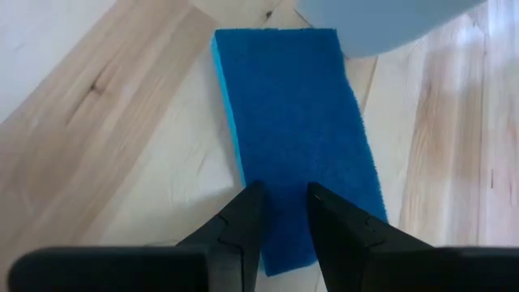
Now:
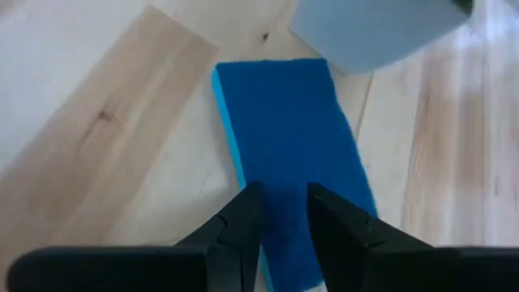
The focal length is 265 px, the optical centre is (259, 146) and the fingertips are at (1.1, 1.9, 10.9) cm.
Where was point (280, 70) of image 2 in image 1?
[287, 40]
